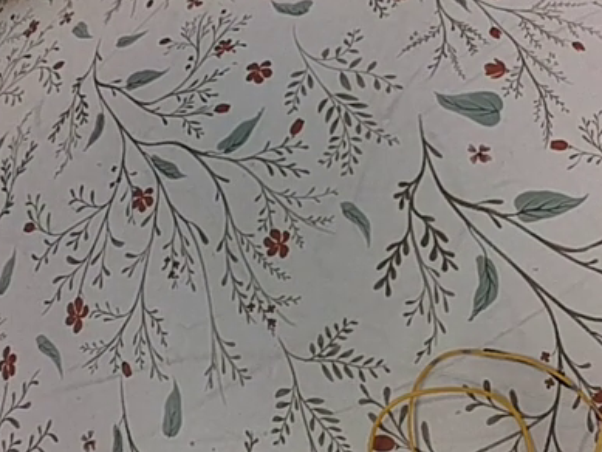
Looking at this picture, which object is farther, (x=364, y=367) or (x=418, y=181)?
(x=418, y=181)

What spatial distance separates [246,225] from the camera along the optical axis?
0.256m

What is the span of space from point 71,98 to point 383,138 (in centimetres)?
22.4

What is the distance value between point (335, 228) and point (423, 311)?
5.6cm

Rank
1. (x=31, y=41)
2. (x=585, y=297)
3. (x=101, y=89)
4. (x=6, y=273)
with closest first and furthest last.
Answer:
(x=585, y=297) → (x=6, y=273) → (x=101, y=89) → (x=31, y=41)

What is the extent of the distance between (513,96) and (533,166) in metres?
0.039

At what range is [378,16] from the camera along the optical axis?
0.278 m

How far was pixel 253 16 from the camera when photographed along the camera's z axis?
0.309 meters

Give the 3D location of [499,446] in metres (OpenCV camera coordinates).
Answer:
(0.076, 0.087, 0.183)

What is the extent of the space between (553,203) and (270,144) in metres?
0.141

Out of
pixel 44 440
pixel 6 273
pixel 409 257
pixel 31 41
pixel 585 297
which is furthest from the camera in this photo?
pixel 31 41

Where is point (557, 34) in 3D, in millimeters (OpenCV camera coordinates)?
(131, -100, 238)

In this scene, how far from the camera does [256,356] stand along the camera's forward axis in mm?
230

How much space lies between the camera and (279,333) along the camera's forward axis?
0.231 m

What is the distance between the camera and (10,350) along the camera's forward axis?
280mm

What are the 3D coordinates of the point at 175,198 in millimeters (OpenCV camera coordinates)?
(-67, -14, 276)

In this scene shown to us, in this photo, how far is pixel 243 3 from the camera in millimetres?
317

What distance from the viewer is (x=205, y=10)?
0.326m

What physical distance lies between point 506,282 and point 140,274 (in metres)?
0.179

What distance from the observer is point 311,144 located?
0.853ft

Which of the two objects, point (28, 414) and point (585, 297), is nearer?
point (585, 297)

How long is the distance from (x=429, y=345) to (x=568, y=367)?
0.058m

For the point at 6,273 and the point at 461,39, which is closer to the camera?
the point at 461,39
